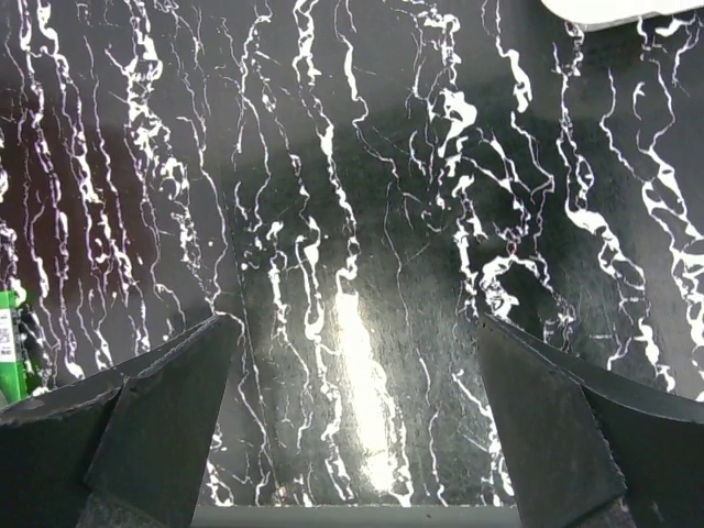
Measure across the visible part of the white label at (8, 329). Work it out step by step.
Real size ≈ 7.1 cm
Opposite edges: (8, 309), (8, 362)
Size in pixels = 362 − 309 = 53 px
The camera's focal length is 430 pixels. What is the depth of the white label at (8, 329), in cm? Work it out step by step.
Depth = focal length × real size ÷ size in pixels = 430 × 7.1 ÷ 53 = 57.6 cm
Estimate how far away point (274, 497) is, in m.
0.46
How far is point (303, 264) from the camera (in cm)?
43.0
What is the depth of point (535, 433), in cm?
10.1
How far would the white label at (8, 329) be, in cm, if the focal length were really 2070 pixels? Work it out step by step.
Depth = focal length × real size ÷ size in pixels = 2070 × 7.1 ÷ 53 = 277.3 cm
